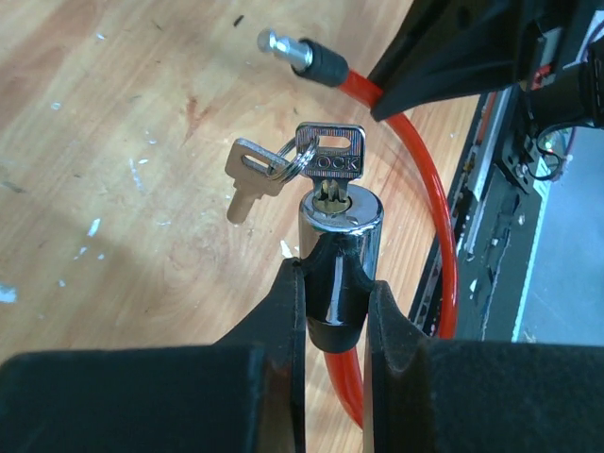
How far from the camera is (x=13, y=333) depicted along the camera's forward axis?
0.566 ft

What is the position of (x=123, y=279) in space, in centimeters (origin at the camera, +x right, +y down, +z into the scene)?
(-8.2, 2.5, 19.6)

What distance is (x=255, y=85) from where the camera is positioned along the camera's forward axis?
9.55 inches

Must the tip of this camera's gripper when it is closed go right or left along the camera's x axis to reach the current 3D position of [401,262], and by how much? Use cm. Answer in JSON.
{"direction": "right", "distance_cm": 6.1}

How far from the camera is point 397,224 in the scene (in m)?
0.304

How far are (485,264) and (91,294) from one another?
321mm

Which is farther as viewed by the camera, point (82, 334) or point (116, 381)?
point (82, 334)

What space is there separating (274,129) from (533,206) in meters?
0.329

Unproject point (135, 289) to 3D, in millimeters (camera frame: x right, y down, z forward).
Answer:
(-77, 29, 199)

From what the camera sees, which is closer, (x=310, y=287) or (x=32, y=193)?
(x=310, y=287)

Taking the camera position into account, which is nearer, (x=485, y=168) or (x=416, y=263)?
(x=416, y=263)

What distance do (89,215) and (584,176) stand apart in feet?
1.957

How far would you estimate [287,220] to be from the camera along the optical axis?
0.815 ft

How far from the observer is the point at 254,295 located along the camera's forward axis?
233 millimetres

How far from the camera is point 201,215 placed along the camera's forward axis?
0.720 feet

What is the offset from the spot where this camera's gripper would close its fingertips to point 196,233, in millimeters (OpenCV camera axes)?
(-69, -16, 69)

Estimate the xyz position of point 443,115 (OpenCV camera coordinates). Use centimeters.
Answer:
(12.4, -9.7, 34.6)

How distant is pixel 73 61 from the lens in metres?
0.191

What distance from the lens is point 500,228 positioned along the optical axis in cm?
38.9

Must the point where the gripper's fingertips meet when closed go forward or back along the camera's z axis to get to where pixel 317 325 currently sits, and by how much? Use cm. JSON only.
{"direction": "back", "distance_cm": 5.4}

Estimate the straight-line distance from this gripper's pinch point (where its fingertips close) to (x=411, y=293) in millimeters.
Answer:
177

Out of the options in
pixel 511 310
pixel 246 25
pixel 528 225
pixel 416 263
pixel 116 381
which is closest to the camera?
pixel 116 381

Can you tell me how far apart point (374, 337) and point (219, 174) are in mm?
160

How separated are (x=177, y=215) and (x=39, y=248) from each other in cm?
5.9

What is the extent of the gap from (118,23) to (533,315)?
1.441 feet

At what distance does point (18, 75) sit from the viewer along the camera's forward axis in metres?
0.180

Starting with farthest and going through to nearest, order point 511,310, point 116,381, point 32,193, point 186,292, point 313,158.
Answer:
point 511,310, point 186,292, point 32,193, point 313,158, point 116,381
